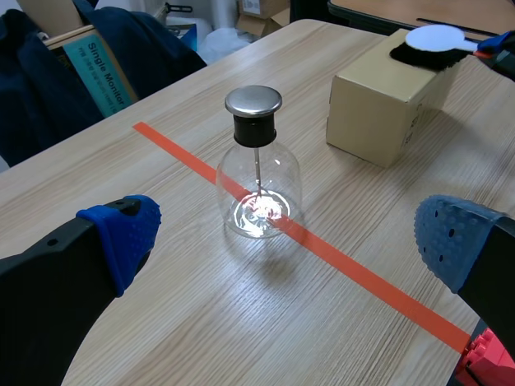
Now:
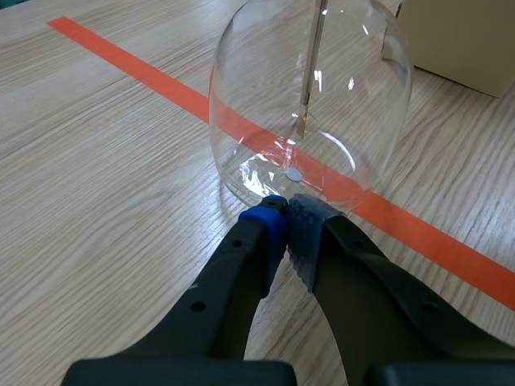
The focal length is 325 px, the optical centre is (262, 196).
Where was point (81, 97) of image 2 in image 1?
[155, 174]
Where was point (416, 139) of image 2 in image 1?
[330, 195]
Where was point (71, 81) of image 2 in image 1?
[149, 165]
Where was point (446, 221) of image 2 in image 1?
[332, 239]
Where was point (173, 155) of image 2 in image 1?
[202, 207]
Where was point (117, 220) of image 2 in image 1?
[176, 239]
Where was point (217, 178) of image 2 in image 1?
[223, 218]
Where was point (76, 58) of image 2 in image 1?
[151, 150]
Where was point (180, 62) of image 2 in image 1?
[207, 151]
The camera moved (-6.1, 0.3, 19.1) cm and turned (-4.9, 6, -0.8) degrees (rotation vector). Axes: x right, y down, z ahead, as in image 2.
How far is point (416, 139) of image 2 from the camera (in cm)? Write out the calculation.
Same point in image 1: (330, 195)
Lens distortion: small
With the camera's turn undone = (330, 195) rotated by (4.9, -6, 0.8) degrees = (295, 168)
Parallax in x = 295 - 416 = -121 px
Pixels from centre = 295 - 262 = 33 px
Depth = (focal length · move right - pixels from centre · move ahead) / parallax = (325 · (-6.1) - 33 · 19.1) / (-121) = (-1982.5 - 630.3) / (-121) = -2612.8 / (-121) = 21.6 cm
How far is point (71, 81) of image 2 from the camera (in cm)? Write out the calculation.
Same point in image 1: (149, 165)
Lens distortion: small
With the camera's turn undone = (149, 165) rotated by (4.9, -6, 0.8) degrees = (108, 133)
Parallax in y = 133 - 81 = 52 px
Pixels from centre = 133 - 196 = -63 px
Depth = (focal length · move down - pixels from centre · move ahead) / parallax = (325 · 0.3 - (-63) · 19.1) / 52 = (97.5 - (-1203.3)) / 52 = 1300.8 / 52 = 25.0 cm
